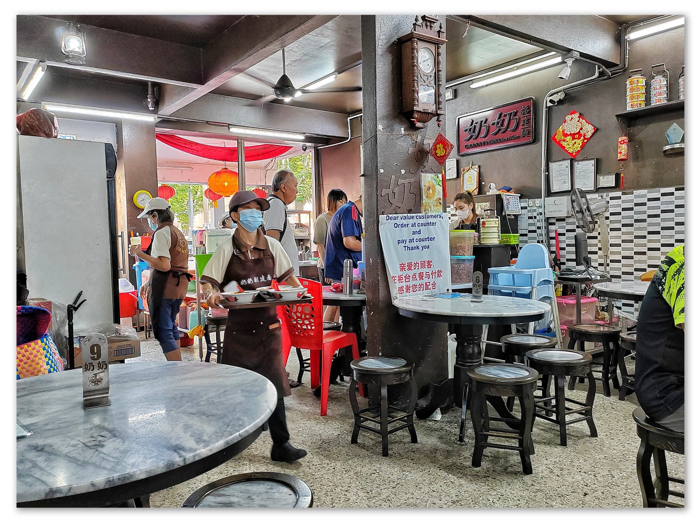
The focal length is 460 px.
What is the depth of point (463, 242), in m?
3.58
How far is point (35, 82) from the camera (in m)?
4.50
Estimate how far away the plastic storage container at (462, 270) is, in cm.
361.5
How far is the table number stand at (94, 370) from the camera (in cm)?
123.9
